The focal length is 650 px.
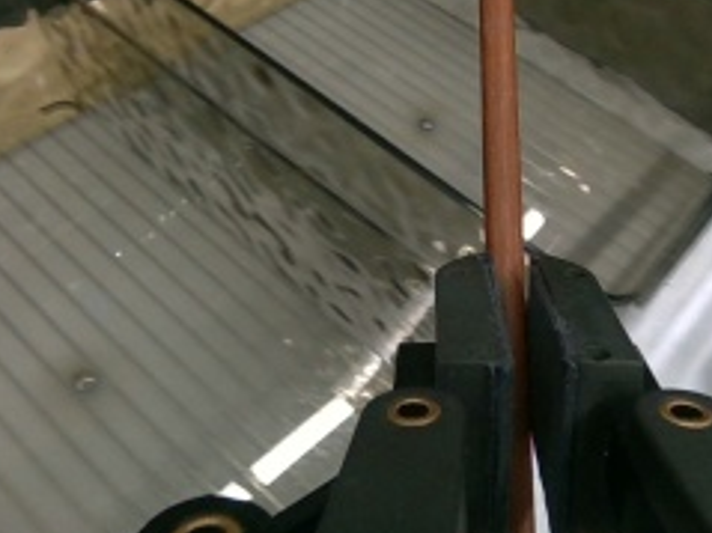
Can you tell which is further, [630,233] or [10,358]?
[630,233]

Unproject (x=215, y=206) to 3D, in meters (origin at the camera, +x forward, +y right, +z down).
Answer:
(0.261, -0.053, -0.023)

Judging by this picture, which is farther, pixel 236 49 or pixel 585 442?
pixel 236 49

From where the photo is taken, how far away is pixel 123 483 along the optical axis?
216 millimetres

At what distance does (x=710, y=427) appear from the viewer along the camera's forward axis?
63 mm

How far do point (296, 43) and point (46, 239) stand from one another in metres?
0.152

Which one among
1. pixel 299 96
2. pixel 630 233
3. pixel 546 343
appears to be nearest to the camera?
pixel 546 343

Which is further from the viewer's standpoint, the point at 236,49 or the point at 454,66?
the point at 454,66

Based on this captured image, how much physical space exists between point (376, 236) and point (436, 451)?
0.118 metres

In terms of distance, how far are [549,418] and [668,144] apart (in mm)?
259

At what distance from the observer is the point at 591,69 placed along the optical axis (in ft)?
1.017

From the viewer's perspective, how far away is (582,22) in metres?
0.296

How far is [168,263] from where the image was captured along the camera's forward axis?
0.262 metres

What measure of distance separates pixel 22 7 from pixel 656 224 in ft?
0.896

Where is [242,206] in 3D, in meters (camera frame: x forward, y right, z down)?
(0.239, -0.039, -0.021)

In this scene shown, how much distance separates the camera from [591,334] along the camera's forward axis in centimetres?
7.9

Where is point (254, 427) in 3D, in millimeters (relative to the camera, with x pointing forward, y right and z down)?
(224, -33, 54)

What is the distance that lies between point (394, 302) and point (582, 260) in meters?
0.104

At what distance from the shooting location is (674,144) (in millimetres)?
292

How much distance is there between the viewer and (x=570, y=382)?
0.075 metres

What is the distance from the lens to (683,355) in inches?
9.21

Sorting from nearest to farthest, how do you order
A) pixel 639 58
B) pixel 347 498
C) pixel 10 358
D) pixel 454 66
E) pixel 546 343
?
pixel 347 498 → pixel 546 343 → pixel 10 358 → pixel 639 58 → pixel 454 66

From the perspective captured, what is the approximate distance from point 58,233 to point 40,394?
6.8 centimetres
